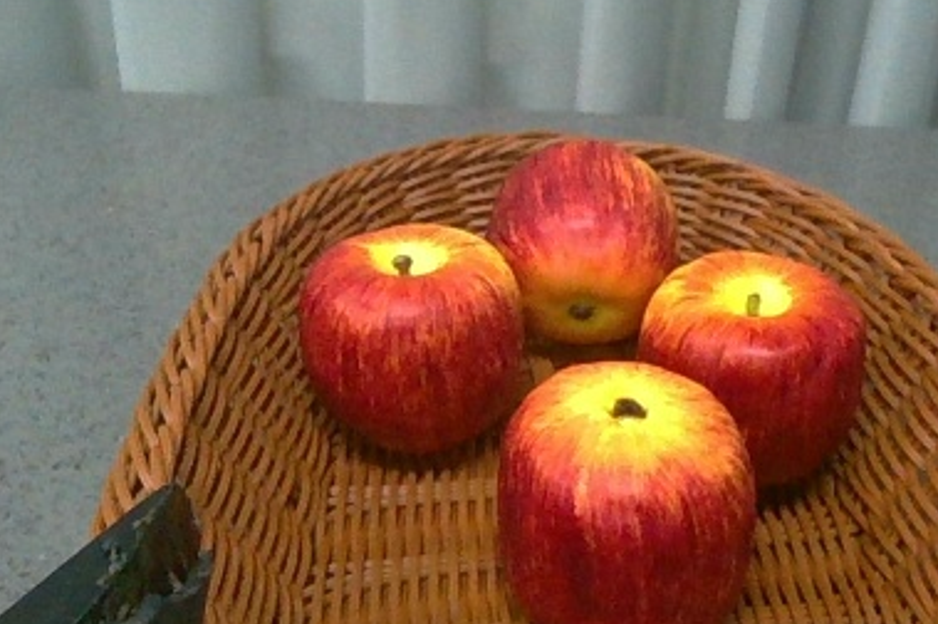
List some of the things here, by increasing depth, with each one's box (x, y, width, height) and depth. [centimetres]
1. red apple: [636, 250, 230, 240], 27.9 cm
2. red apple: [299, 223, 226, 230], 28.4 cm
3. red apple: [488, 139, 190, 205], 33.4 cm

